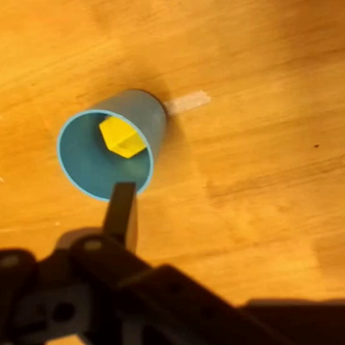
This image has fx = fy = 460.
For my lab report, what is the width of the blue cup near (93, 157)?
Approx. 9.5 centimeters.
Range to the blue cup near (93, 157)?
Approx. 39.4 centimeters.
